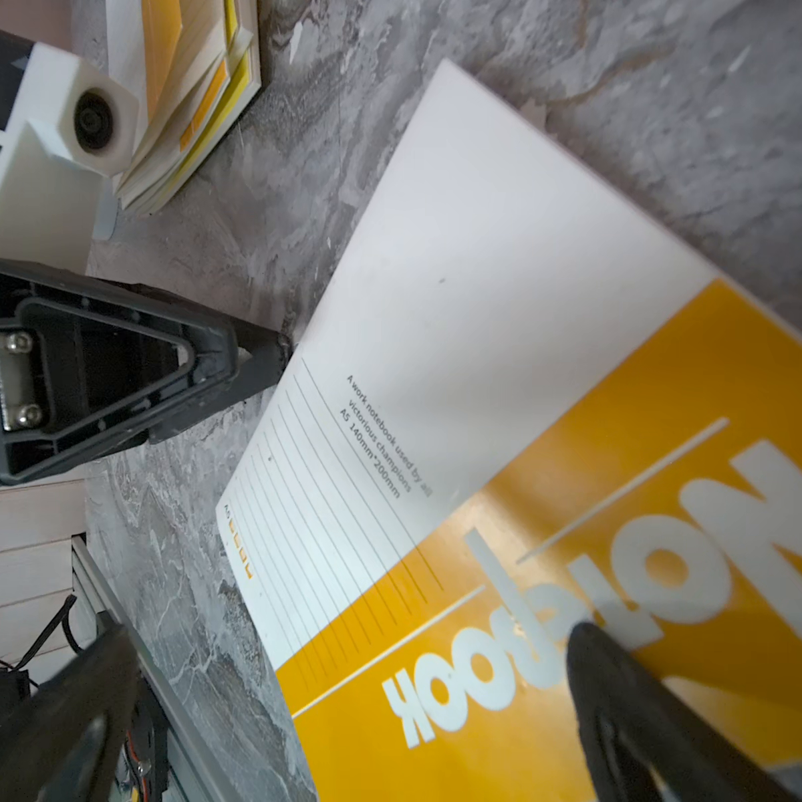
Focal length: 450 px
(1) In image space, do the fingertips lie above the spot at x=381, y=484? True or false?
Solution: False
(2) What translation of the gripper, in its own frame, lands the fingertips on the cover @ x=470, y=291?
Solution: Right by 28mm; up by 58mm; forward by 55mm
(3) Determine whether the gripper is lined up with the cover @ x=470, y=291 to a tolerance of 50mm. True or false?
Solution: False
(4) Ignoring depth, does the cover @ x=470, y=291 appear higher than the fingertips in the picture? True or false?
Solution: True
